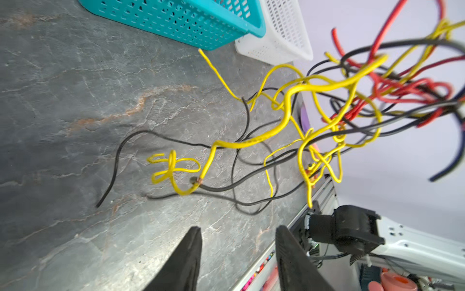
Left or right: which way must the jaws travel to line up with the white basket near <283, 45>?
=> Should be right.
lateral/vertical alignment correction for the teal basket near <204, 23>
=> Shift it 4.0 centimetres to the left and 12.5 centimetres up.
how far forward must the claw go to be level with the white basket near <283, 45>
=> Approx. 31.6 centimetres.
What is the depth value of the teal basket near <204, 23>?
=> I'd say 22.6 centimetres.
